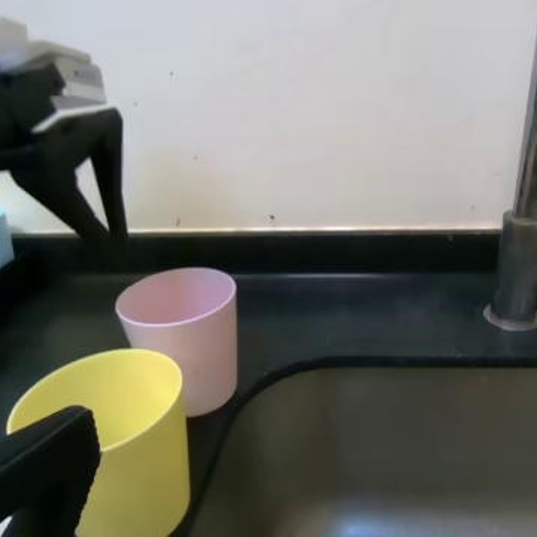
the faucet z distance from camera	15.8 inches
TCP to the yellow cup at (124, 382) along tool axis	5.5 inches
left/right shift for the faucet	6.2 inches to the right
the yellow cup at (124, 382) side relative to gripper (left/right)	left
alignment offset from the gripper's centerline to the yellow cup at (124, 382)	4.7 inches to the left, then 4.2 inches down
